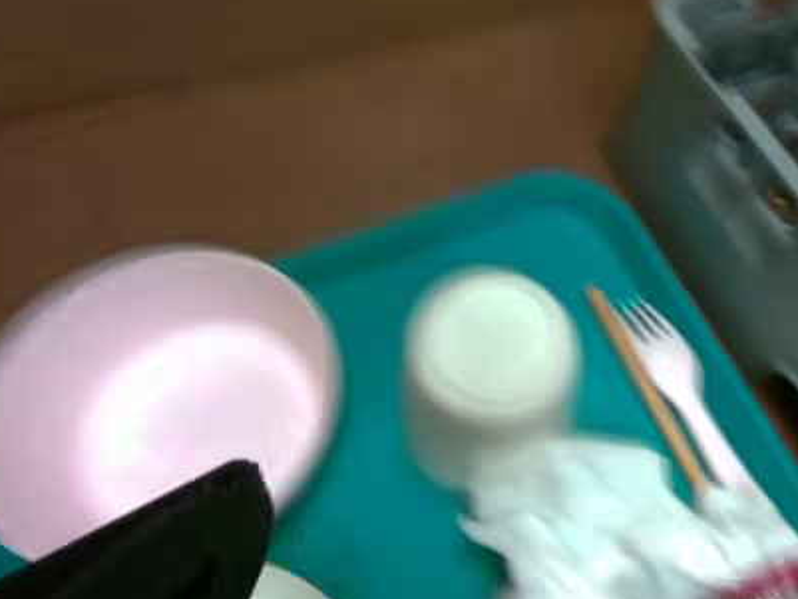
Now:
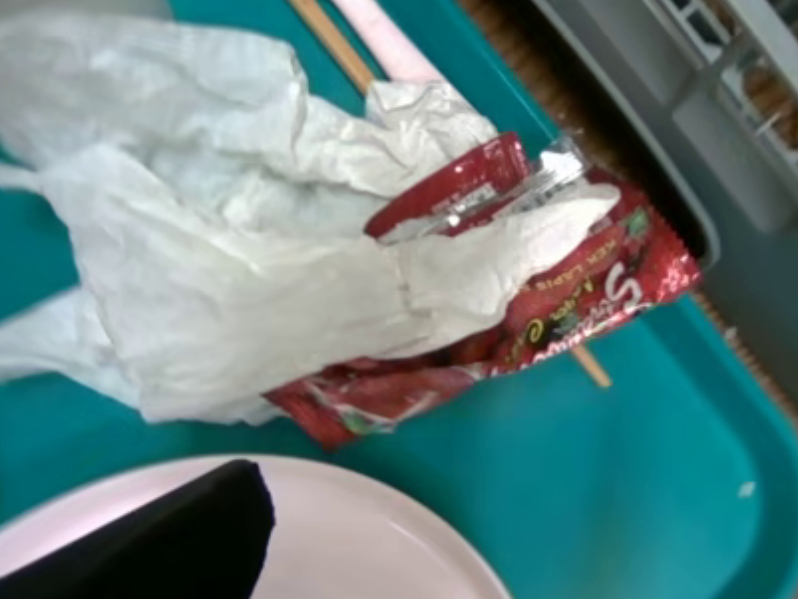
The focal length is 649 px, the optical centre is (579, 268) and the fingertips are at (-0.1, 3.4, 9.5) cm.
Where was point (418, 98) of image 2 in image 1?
[748, 512]
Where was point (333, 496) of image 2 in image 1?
out of view
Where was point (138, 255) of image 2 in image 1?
out of view
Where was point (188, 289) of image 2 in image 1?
out of view
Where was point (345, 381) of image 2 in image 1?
out of view
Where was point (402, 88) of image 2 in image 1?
[735, 500]
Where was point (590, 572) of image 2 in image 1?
out of view
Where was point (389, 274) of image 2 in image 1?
out of view
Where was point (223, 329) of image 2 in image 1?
out of view
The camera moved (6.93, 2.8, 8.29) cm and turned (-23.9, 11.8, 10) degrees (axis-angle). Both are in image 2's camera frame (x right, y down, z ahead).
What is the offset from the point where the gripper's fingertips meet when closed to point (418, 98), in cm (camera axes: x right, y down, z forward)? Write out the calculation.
Match in image 1: (748, 512)
Lens distortion: small
Corrected for the turn = (748, 512) rotated by (23.9, -11.8, -10) degrees = (618, 209)
Disparity in x = 618 − 418 = 200 px
Pixels from centre = 618 − 579 = 39 px
Depth = (focal length × move right − pixels from centre × move ahead) / disparity = (649 × 6.93 − 39 × 8.29) / 200 = (4497.57 − 323.31) / 200 = 4174.26 / 200 = 20.9 cm
Right of the camera = (x − centre x) × depth / focal length = (418 − 579) × 20.9 / 649 = -5.2 cm
Down from the camera = (y − centre y) × depth / focal length = (98 − 268) × 20.9 / 649 = -5.5 cm
From the fingertips = (right, down, depth) − fingertips = (-5.2, -5.5, 20.9) − (-0.1, 3.4, 9.5) = (-5.1, -8.9, 11.4) cm
Is that point where the fingertips would close? no
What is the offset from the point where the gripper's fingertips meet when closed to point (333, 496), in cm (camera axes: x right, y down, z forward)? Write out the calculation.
Match in image 1: out of view, so can't triangulate
Estimated depth ≈ 19.6 cm
Right of the camera = (x − centre x) × depth / focal length = (333 − 579) × 19.6 / 649 = -7.4 cm
Down from the camera = (y − centre y) × depth / focal length = (496 − 268) × 19.6 / 649 = 6.9 cm
From the fingertips = (right, down, depth) − fingertips = (-7.4, 6.9, 19.6) − (-0.1, 3.4, 9.5) = (-7.3, 3.5, 10.1) cm
Is that point where the fingertips would close? no
